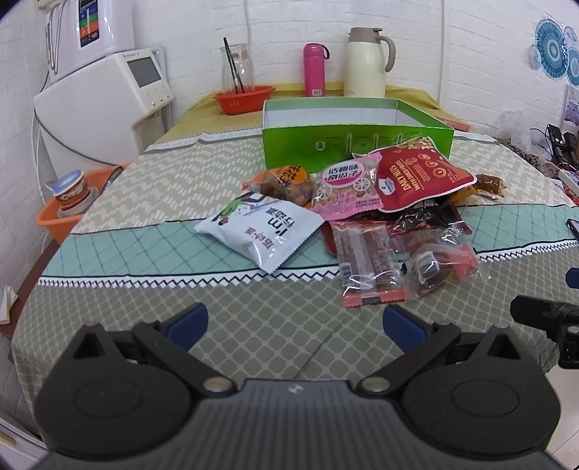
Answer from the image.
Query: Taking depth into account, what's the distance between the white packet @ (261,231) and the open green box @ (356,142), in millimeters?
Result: 194 millimeters
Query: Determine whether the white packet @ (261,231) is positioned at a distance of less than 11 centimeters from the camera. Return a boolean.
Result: False
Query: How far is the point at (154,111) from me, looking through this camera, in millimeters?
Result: 632 millimeters
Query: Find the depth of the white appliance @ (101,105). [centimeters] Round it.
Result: 54 centimeters
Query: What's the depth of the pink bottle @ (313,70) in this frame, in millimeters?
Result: 694 millimeters
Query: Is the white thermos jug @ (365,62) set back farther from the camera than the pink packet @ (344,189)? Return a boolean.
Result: True
